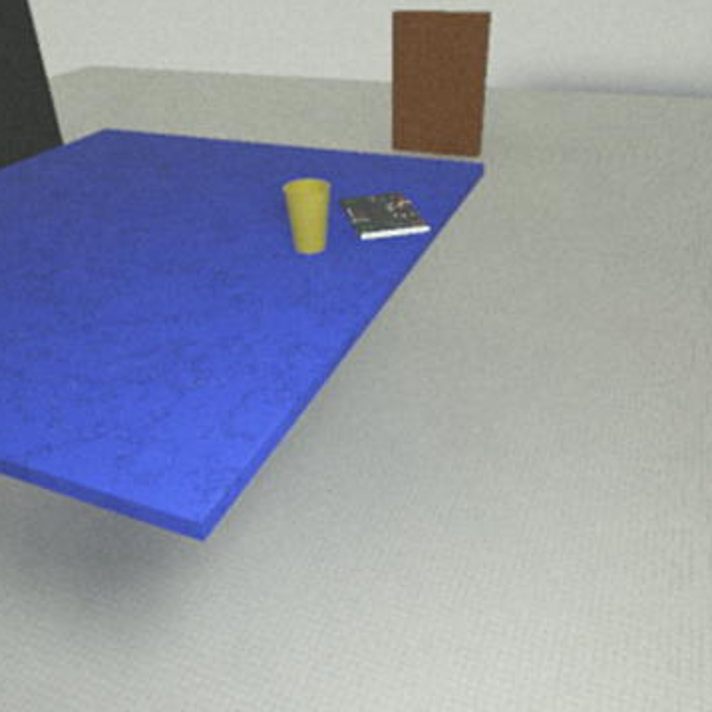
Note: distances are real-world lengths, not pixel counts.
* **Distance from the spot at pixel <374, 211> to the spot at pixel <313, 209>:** 199 millimetres
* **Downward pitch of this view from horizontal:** 33 deg
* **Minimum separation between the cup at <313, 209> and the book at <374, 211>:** 62 millimetres
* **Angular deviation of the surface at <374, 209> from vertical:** 90 deg
